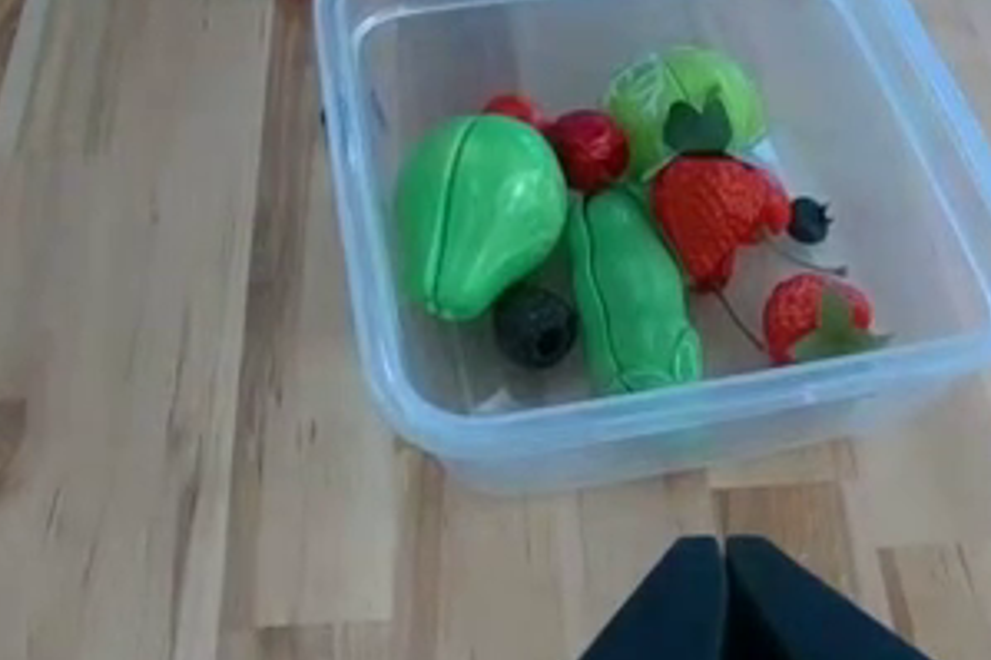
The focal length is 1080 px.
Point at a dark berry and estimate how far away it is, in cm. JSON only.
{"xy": [531, 316], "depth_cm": 31.5}
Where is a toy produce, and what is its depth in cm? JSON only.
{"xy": [482, 190], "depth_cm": 30.2}
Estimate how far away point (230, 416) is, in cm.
30.6
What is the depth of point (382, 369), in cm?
23.8
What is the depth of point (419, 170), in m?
0.308
